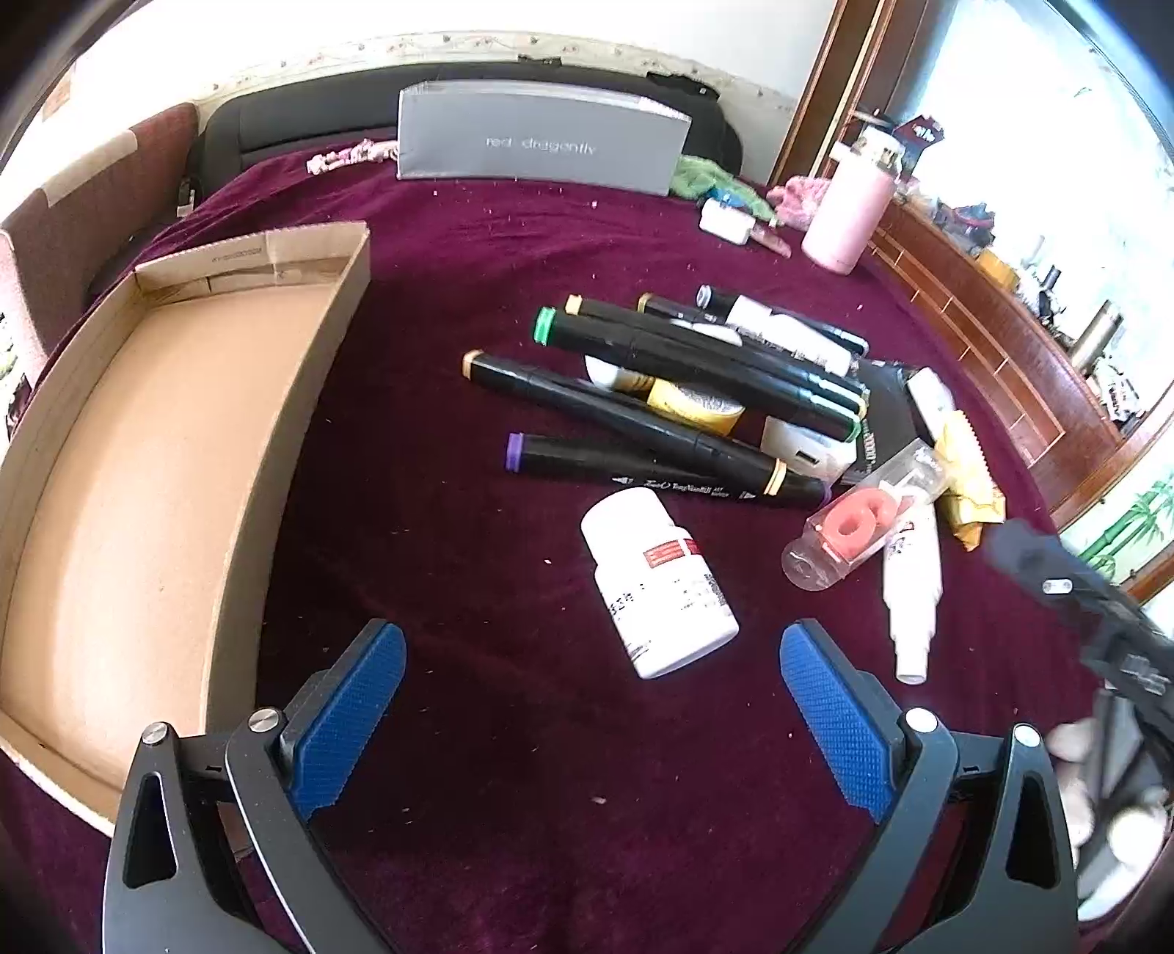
Sorting objects by depth in ascending order, with depth measured from the camera, which comes last, the white pill bottle near (659, 584) or the pink bottle near (848, 213)?
the pink bottle
Looking from the bottom of the picture upward, is the yellow tape roll near (694, 403) seen later than the white squeeze tube near (912, 588)?
yes
In a 1x2 grid whose cells are indexed by decreasing x, which cell contains the pink bottle near (848, 213), column 0 or column 1?
column 0
If you stood behind the camera looking the way it points, which hand would be on the side of the pink bottle near (848, 213): left or right?
right
If I push the white squeeze tube near (912, 588) from its left side, will it move toward the centre or away from the centre of the photo?
away from the centre
